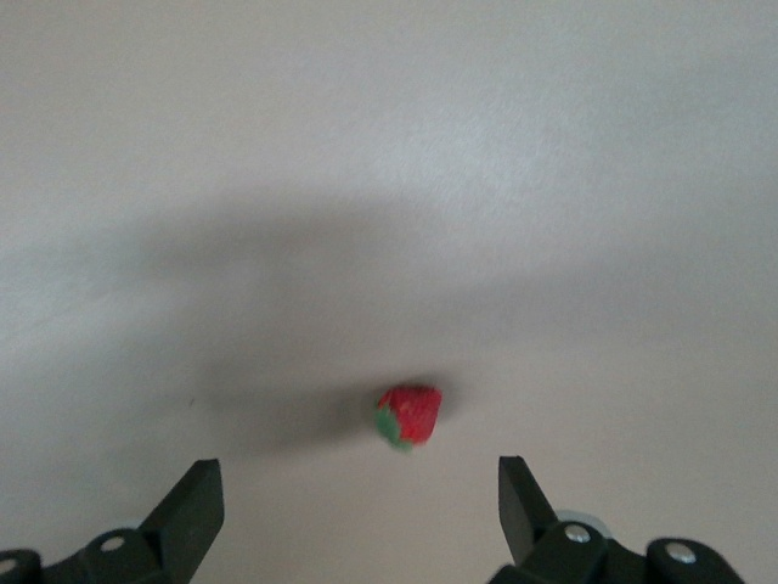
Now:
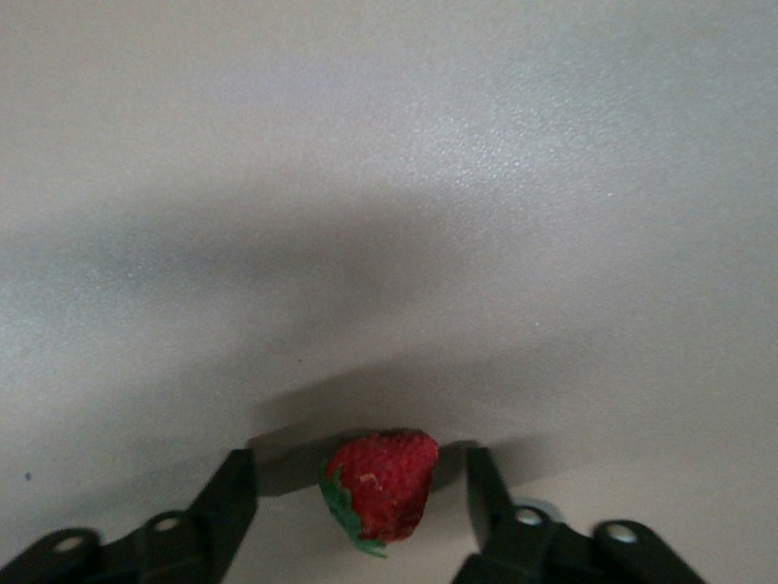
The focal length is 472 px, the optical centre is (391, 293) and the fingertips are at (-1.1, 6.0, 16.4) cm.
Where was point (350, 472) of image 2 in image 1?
[394, 404]
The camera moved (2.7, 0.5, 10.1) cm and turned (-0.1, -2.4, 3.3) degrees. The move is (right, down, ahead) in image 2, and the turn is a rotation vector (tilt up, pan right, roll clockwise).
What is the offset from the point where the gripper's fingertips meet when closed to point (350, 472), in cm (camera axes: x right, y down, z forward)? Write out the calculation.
Same point in image 1: (394, 404)
Lens distortion: small
Without the rotation = (394, 404) rotated by (0.1, 2.4, -3.3) degrees = (420, 402)
Disparity in x = 420 - 350 = 70 px
Pixels from centre = 420 - 391 = 29 px
Depth = (focal length * move right - pixels from centre * move ahead) / disparity = (472 * 2.7 - 29 * 10.1) / 70 = (1274.4 - 292.9) / 70 = 981.5 / 70 = 14.0 cm
Right of the camera = (x - centre x) * depth / focal length = (350 - 391) * 14.0 / 472 = -1.2 cm
Down from the camera = (y - centre y) * depth / focal length = (472 - 293) * 14.0 / 472 = 5.3 cm
Offset = (right, down, depth) - fingertips = (-1.2, 5.3, 14.0) - (-1.1, 6.0, 16.4) = (-0.1, -0.7, -2.4) cm
Would closing now pinch that exact spot? yes
